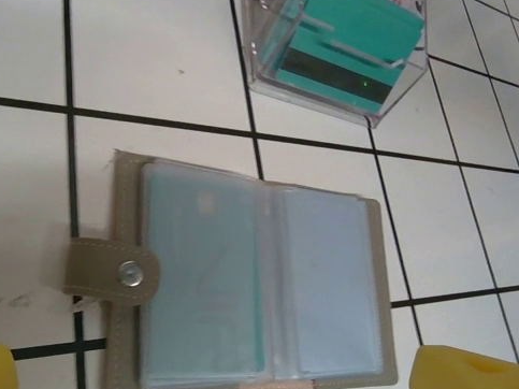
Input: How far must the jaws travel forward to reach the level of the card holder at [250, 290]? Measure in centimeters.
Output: around 9cm
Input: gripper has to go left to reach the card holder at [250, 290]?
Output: no
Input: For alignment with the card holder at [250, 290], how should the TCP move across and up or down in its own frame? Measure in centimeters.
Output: 2cm to the right and 5cm down
